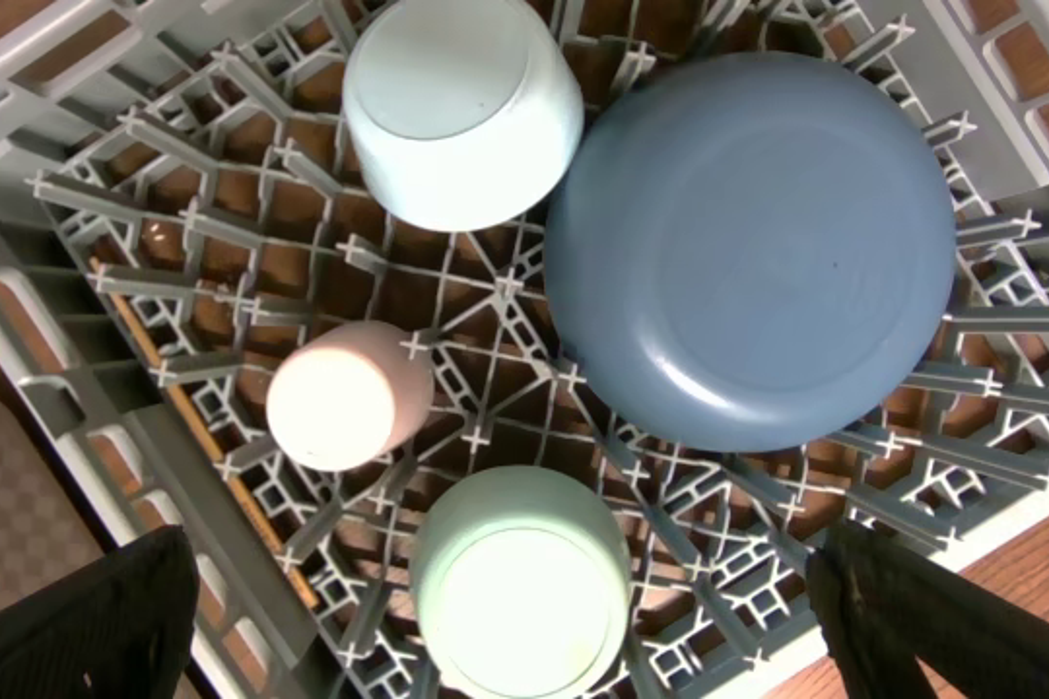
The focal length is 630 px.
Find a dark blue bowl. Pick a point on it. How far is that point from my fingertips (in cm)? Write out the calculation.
Where the fingertips would meet: pixel (492, 578), depth ≈ 9.5 cm
Dark blue bowl: pixel (752, 230), depth ≈ 27.3 cm
Forward = object depth − fingertip depth = 27.3 − 9.5 = 17.8 cm
Right of the fingertips ≈ 11.3 cm
Down from the fingertips ≈ -8.5 cm
Distance = √(forward² + right² + down²) = √(17.8² + 11.3² + (-8.5)²) = 22.7 cm
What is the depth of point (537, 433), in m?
0.373
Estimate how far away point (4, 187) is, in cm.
34.2
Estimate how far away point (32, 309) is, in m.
0.323
